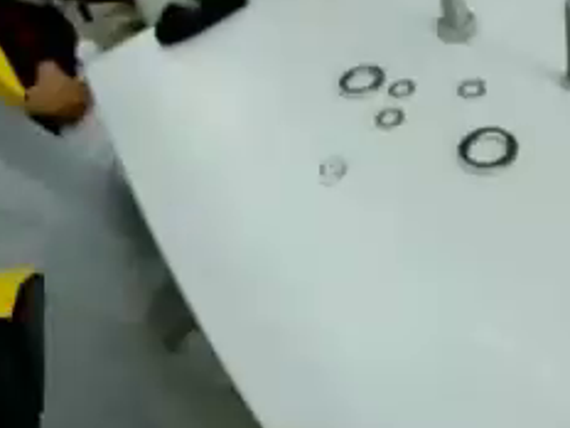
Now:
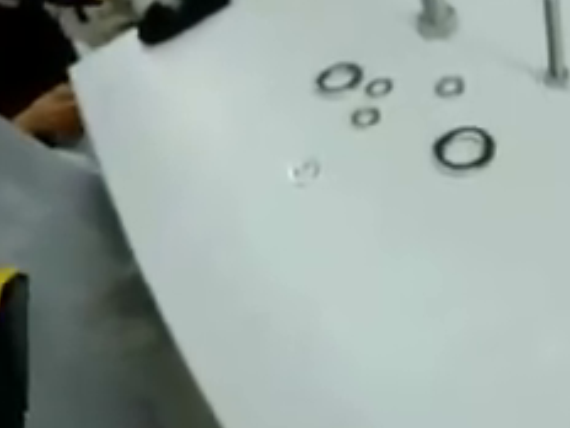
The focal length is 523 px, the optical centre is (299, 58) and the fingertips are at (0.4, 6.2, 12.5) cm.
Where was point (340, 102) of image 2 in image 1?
[363, 102]
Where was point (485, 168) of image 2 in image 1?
[508, 167]
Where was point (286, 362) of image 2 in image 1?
[316, 354]
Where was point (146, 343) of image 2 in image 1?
[170, 340]
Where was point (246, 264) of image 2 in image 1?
[275, 259]
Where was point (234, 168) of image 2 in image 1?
[260, 167]
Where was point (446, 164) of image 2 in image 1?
[470, 163]
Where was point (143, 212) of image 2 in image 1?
[168, 211]
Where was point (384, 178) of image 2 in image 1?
[408, 178]
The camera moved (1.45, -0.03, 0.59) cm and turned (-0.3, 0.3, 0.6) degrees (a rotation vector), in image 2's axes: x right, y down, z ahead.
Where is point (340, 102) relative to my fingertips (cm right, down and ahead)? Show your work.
Same point in image 1: (363, 102)
Lens distortion: small
Without the rotation = (363, 102) rotated by (0.3, -0.3, -0.6) degrees = (361, 99)
Shift in x = 361 − 340 = 21 px
Pixels from centre = 361 − 299 = 62 px
Depth = (focal length × move right − pixels from centre × move ahead) / shift = (523 × 1.45 − 62 × 0.59) / 21 = (758.35 − 36.58) / 21 = 721.77 / 21 = 34.4 cm
Right of the camera = (x − centre x) × depth / focal length = (340 − 299) × 34.4 / 523 = 2.7 cm
Down from the camera = (y − centre y) × depth / focal length = (102 − 58) × 34.4 / 523 = 2.9 cm
Offset = (right, down, depth) − fingertips = (2.7, 2.9, 34.4) − (0.4, 6.2, 12.5) = (2.3, -3.3, 21.9) cm
If I closed now, would that point be between the fingertips? no
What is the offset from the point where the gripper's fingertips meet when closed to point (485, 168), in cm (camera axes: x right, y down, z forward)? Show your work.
Same point in image 1: (508, 167)
Lens distortion: too large to triangulate
Depth by eye ≈ 25.3 cm
Right of the camera ≈ 9.6 cm
Down from the camera ≈ 5.7 cm
Offset = (right, down, depth) − fingertips = (9.6, 5.7, 25.3) − (0.4, 6.2, 12.5) = (9.2, -0.5, 12.8) cm
If I closed now, would that point be between the fingertips? no
